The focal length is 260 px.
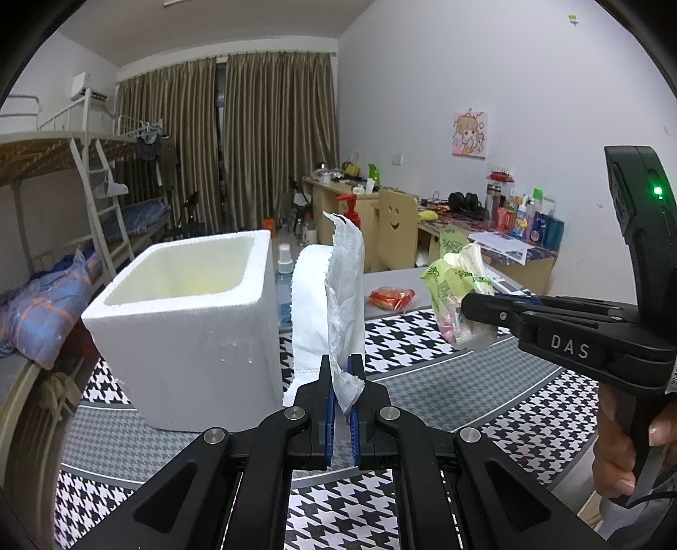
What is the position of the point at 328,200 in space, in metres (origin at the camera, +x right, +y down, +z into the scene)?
(-0.119, -0.949, 2.510)

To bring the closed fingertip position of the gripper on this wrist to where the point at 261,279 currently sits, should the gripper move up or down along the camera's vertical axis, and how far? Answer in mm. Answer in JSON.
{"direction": "up", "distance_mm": 47}

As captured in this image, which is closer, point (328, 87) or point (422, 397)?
point (422, 397)

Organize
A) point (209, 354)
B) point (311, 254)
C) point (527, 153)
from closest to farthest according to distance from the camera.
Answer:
point (311, 254) < point (209, 354) < point (527, 153)

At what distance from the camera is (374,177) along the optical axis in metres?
2.498

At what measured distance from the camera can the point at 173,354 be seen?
6.77 inches

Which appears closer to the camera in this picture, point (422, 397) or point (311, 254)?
point (311, 254)

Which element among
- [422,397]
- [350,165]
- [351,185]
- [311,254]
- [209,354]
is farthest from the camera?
[350,165]

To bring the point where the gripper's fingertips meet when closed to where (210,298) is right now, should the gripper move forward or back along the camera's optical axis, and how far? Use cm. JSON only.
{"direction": "forward", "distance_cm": 3.9}

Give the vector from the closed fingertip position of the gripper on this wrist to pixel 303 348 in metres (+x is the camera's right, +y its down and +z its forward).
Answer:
(-0.017, -0.010, -0.013)

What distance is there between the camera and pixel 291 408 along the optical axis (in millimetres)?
81

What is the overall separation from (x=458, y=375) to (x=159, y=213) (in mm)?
3552

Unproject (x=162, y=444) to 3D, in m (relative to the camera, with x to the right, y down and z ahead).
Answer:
(-0.198, 0.167, 0.203)

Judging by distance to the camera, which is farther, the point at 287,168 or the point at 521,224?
the point at 287,168

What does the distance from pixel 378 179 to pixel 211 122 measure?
2483 millimetres

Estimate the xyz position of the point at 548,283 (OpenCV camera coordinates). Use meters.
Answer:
(1.034, -0.056, 0.997)

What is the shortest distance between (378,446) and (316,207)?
9.764 feet

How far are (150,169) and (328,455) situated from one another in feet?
13.481

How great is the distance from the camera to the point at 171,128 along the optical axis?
8.161 ft

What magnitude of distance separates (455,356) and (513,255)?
64.6 cm

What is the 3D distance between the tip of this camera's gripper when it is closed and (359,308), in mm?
29

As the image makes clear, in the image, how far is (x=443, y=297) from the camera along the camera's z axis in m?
0.182

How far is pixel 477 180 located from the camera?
4.356 feet

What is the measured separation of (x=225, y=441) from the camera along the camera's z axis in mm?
62

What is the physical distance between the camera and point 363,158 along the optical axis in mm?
2764

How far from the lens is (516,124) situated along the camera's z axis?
92.6 cm

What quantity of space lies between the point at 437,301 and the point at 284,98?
154.74 inches
